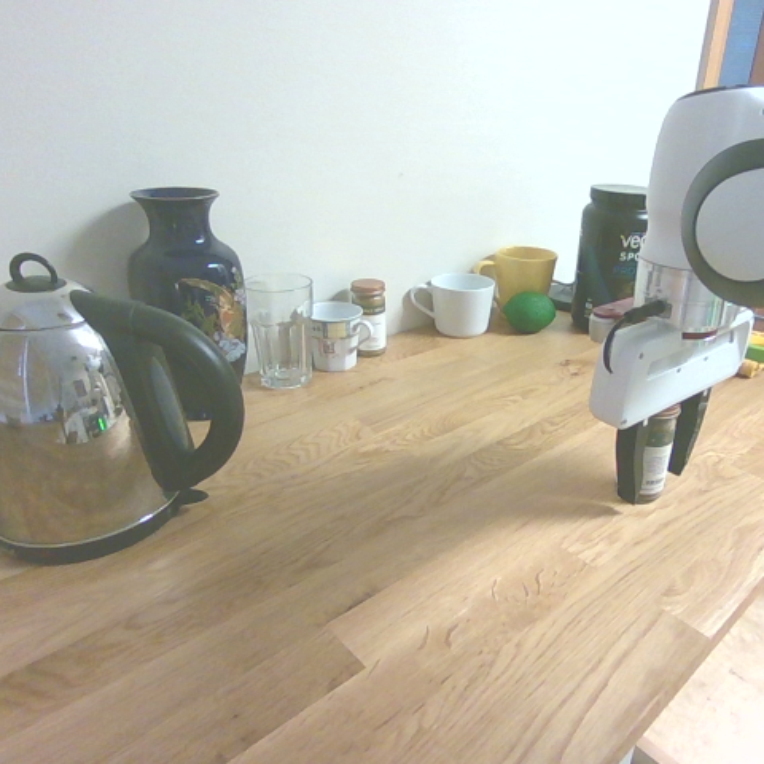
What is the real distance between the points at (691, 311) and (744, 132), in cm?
13.4
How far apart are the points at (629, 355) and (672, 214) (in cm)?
11.4
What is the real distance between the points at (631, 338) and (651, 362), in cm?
3.4
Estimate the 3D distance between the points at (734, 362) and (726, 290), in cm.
23.2
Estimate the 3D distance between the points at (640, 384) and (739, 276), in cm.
14.5
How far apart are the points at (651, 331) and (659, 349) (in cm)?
1.8
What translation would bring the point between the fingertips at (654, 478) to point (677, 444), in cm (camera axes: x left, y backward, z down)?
-2.8, -1.8, -3.1
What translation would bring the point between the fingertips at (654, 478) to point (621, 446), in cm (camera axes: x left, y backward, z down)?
4.6, 5.2, -3.7
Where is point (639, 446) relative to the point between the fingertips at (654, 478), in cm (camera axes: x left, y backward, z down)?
3.3, 6.6, -3.8
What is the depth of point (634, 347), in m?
0.483
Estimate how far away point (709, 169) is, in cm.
38.5
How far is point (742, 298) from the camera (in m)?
0.391
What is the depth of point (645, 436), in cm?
55.0
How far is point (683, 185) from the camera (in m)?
0.468
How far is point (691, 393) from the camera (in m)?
0.604
